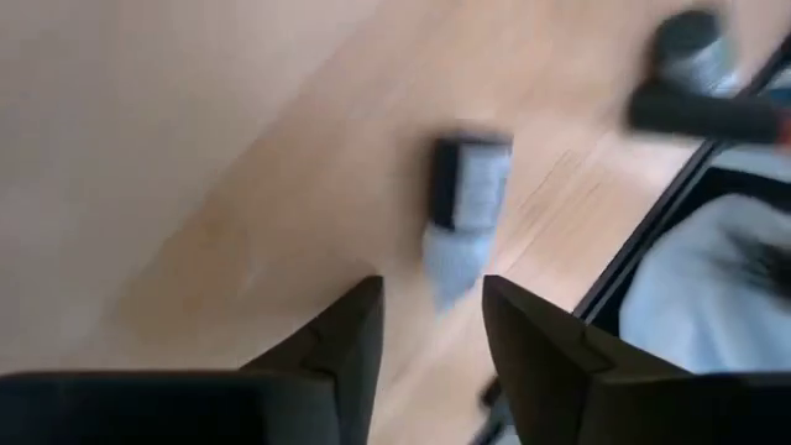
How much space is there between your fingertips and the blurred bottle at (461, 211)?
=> Estimated at 1.0 in.
